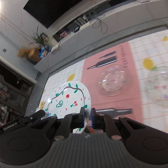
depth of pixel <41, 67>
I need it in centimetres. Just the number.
225.6
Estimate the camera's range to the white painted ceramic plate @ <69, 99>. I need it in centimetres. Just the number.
19.0
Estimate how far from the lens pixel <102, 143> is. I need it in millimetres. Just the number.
49
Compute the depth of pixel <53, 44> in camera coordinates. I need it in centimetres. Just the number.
184.1
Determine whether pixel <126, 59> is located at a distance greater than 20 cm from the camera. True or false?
true
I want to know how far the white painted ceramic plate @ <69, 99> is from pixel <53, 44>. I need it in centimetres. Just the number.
195.8
